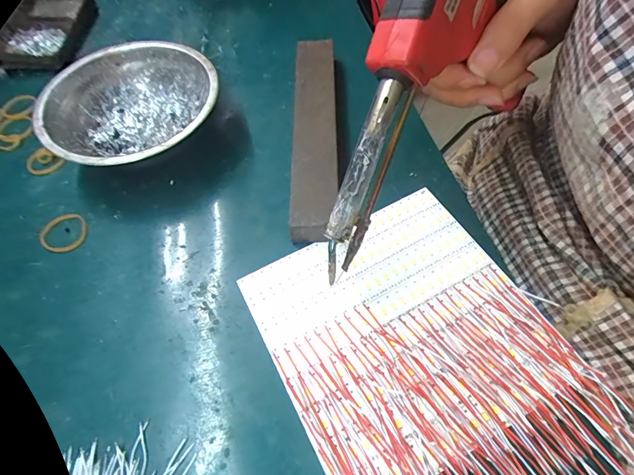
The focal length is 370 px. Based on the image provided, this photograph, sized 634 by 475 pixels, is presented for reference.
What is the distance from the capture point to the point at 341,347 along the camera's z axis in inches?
8.17

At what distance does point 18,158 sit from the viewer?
0.298 metres

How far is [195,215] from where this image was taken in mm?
258

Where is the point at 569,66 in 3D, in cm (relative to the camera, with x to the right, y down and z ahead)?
(13.5, -9.2, 20.0)

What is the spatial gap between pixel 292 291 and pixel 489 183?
0.191 m

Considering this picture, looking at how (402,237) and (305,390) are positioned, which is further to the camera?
(402,237)

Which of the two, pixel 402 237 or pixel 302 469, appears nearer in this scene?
pixel 302 469

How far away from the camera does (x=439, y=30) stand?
17.9 cm

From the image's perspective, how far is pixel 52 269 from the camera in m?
0.244

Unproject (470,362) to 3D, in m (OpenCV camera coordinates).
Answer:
(0.082, 0.067, 0.198)

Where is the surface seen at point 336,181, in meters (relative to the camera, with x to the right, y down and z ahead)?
(0.013, -0.037, 0.247)

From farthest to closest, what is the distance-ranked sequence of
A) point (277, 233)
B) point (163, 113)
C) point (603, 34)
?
point (163, 113) → point (277, 233) → point (603, 34)

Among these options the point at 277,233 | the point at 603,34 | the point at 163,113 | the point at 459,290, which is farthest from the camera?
the point at 163,113

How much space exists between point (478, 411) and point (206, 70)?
0.942 feet

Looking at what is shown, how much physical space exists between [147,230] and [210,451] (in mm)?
145

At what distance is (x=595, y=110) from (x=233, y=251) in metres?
0.207

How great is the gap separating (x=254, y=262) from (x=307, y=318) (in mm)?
51

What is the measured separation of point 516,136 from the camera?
0.286 m

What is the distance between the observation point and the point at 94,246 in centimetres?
25.0

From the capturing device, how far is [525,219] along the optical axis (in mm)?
268

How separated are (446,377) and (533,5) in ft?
0.655

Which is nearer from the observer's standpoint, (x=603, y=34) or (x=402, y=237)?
(x=603, y=34)

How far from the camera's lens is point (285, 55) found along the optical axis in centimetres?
34.2
